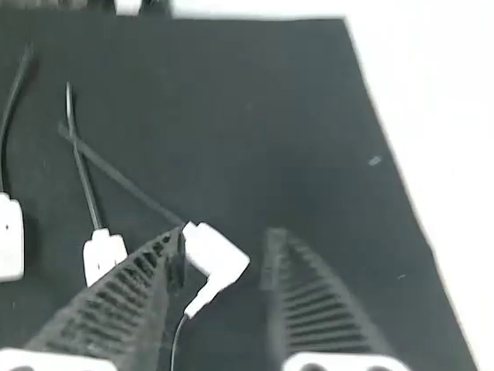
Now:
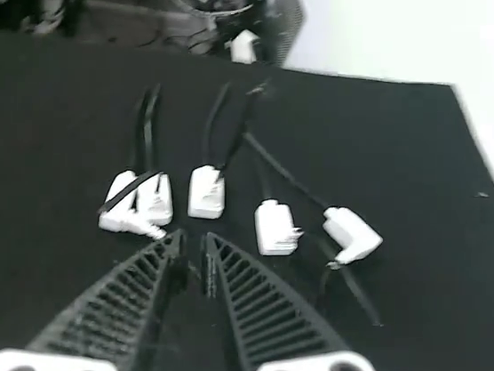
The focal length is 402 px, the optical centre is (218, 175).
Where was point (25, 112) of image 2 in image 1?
out of view
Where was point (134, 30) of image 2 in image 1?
out of view
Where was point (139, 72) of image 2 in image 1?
out of view
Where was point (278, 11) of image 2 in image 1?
out of view
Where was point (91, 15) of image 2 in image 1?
out of view
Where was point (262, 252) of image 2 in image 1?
hidden
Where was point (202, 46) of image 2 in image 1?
out of view
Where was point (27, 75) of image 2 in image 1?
out of view
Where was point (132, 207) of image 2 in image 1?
out of view
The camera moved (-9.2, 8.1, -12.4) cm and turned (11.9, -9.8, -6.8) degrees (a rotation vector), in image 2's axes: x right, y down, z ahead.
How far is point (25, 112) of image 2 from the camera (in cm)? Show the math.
In image 1: out of view, so can't triangulate
Depth by eye ≈ 42.0 cm
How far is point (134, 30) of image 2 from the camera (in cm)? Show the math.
In image 1: out of view, so can't triangulate
Depth by eye ≈ 143.8 cm
